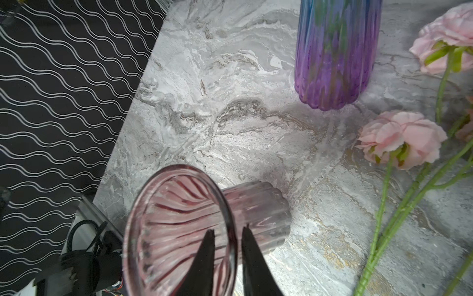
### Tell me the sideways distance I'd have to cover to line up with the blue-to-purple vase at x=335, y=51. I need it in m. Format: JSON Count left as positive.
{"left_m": -0.123}

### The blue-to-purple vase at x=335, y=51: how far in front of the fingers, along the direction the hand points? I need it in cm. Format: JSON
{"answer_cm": 15.9}

